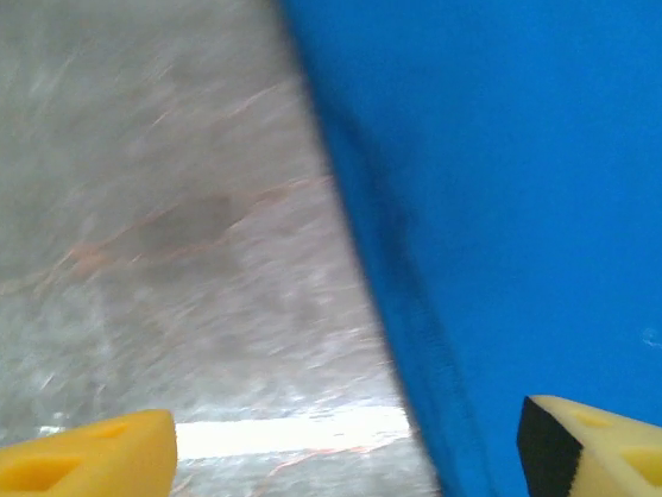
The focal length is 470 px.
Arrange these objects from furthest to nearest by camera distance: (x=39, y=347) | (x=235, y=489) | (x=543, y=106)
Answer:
(x=543, y=106)
(x=235, y=489)
(x=39, y=347)

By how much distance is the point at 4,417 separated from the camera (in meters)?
0.151

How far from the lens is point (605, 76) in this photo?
207mm

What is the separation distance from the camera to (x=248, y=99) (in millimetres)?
167

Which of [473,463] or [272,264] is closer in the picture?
[272,264]

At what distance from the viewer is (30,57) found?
14.7 cm

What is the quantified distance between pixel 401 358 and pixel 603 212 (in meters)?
0.116

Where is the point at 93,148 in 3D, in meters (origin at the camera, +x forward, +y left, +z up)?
(0.154, 0.078, 0.033)

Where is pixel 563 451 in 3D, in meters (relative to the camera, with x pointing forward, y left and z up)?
(0.072, -0.037, -0.032)

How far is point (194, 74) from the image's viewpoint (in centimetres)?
16.1

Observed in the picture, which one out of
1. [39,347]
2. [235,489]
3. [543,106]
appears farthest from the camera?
[543,106]

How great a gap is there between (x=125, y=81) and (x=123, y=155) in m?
0.024

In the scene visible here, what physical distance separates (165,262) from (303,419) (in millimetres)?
78

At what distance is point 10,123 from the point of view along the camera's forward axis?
0.480 feet

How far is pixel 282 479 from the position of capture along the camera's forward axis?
17.8cm

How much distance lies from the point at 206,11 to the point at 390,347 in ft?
0.465

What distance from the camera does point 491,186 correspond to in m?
0.194

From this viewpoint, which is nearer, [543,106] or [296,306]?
[296,306]

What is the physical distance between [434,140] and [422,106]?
0.047ft

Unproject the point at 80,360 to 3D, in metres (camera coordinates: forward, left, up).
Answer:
(0.156, 0.083, -0.037)

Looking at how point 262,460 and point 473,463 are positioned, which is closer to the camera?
point 262,460

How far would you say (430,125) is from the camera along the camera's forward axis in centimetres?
18.4

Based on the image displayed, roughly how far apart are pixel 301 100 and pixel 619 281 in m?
0.168
